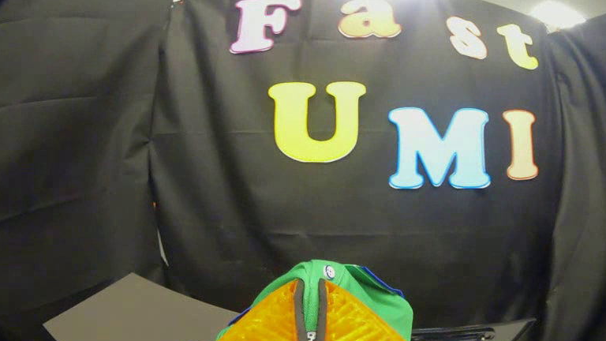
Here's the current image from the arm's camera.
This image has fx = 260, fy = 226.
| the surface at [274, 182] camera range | 884 mm |
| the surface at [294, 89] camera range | 862 mm |
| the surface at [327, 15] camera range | 824 mm |
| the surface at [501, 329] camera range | 254 mm |
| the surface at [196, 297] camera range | 921 mm |
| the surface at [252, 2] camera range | 851 mm |
